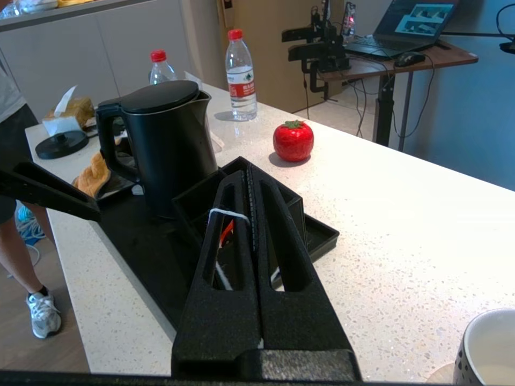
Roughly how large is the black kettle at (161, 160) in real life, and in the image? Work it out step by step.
Actual size ≈ 21.0 cm
Edges: (150, 86), (170, 218)
Size in pixels = sqrt((170 - 150)^2 + (218 - 86)^2) = 134 px
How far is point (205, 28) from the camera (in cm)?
246.1
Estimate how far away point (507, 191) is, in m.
0.49
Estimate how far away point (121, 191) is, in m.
0.66
